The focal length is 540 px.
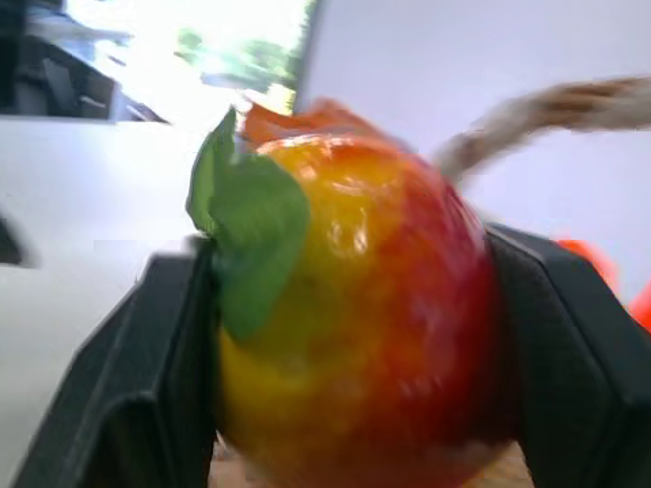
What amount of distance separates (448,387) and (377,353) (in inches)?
0.46

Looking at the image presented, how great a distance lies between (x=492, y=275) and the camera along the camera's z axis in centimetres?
8.3

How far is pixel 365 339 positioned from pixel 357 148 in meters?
0.031

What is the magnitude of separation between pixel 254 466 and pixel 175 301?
28 millimetres

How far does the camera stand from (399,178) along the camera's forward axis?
81 millimetres

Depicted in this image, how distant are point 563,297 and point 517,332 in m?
0.011

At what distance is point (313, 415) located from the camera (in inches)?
2.87

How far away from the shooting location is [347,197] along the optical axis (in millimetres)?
75

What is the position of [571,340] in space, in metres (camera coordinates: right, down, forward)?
(0.030, 0.012, 0.067)

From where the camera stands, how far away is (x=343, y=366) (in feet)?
0.236

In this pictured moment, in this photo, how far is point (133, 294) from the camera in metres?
0.072

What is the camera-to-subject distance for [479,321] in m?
0.078

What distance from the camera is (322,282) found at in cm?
7.1

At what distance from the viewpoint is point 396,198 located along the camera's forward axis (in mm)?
78

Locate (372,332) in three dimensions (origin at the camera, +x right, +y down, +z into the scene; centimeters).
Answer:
(0.6, 1.2, 7.2)

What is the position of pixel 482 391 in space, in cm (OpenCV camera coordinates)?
(2.2, 2.1, 7.9)

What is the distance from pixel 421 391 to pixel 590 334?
2.2 centimetres
